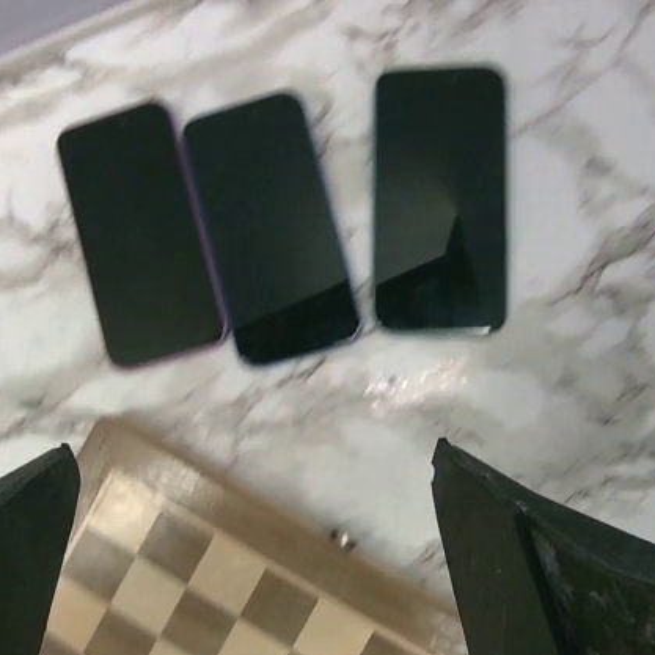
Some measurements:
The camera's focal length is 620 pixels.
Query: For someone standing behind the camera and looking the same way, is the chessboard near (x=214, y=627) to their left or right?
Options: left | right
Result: left
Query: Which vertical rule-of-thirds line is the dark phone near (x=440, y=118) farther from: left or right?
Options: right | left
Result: left
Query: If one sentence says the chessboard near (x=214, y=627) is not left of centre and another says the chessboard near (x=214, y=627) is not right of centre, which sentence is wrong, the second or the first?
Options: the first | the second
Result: the first
